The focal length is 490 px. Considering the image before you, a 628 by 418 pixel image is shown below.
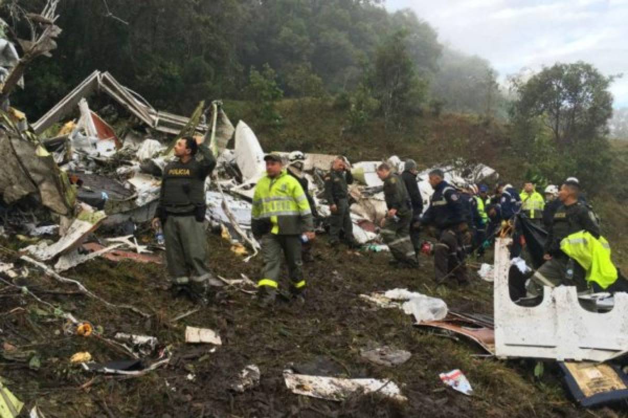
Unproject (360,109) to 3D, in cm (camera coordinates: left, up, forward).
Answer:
(-191, 412, 2041)

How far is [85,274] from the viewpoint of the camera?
15.3 feet

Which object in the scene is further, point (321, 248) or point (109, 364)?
point (321, 248)

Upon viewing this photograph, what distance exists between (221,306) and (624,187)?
64.8 feet

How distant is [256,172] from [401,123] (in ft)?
42.2

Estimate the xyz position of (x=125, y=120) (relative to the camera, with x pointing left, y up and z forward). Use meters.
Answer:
(4.40, 2.08, 11.55)

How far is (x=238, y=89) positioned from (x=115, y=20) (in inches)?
321

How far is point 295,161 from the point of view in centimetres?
916

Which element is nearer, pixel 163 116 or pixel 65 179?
pixel 65 179

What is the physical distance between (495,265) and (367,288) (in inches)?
80.8

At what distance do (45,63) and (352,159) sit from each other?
435 inches

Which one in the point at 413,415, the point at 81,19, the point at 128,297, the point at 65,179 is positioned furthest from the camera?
the point at 81,19

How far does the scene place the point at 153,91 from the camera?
18.2 metres

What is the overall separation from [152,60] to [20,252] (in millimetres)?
15433

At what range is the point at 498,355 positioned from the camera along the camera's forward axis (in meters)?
3.93

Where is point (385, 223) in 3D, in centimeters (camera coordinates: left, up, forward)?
(-101, -21, 696)

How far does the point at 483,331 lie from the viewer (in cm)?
444

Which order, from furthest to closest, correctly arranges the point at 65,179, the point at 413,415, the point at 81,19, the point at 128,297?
the point at 81,19
the point at 65,179
the point at 128,297
the point at 413,415

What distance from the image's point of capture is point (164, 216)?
4.45 metres

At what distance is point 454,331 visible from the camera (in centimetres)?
436

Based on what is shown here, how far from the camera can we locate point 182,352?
3400mm

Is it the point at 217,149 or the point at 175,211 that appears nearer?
the point at 175,211

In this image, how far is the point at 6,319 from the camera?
10.8 ft
